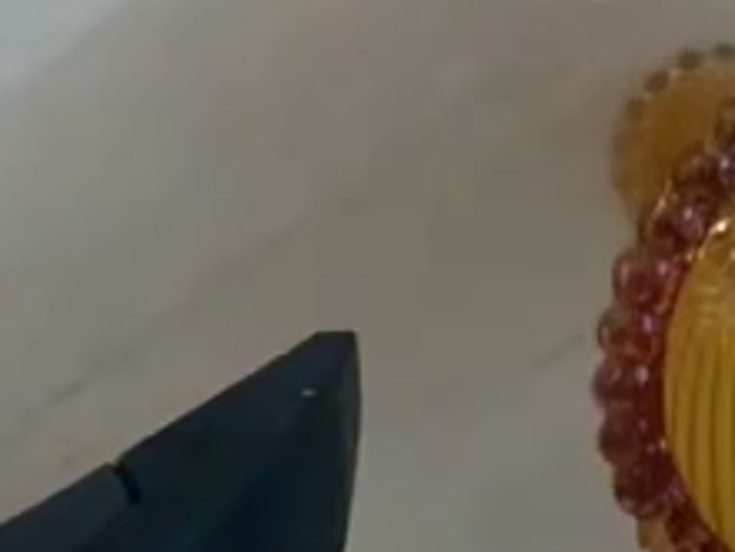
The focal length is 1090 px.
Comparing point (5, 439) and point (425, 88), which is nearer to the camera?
point (425, 88)

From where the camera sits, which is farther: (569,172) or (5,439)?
(5,439)

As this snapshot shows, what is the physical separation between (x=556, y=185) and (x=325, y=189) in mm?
40

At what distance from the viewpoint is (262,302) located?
19.9 cm

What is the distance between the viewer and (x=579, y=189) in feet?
0.617

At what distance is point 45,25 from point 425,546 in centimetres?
11.8

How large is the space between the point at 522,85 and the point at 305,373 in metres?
0.101

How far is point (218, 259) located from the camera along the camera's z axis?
0.196 meters

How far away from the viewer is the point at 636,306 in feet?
0.325

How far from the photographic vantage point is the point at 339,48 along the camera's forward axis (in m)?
0.182

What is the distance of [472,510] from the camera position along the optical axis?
211 mm

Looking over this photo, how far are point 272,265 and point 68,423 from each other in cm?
4.9

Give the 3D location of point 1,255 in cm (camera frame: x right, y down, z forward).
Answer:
(-6.4, -0.4, 19.8)

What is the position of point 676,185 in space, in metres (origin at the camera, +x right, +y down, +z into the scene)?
(0.028, -0.008, 0.096)

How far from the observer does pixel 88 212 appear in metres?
0.195

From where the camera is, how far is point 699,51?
0.178 metres

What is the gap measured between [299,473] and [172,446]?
0.035 feet

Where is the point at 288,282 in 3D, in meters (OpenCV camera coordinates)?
(-0.013, 0.001, 0.197)

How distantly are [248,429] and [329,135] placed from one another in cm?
11.1

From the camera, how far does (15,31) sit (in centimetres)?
18.4
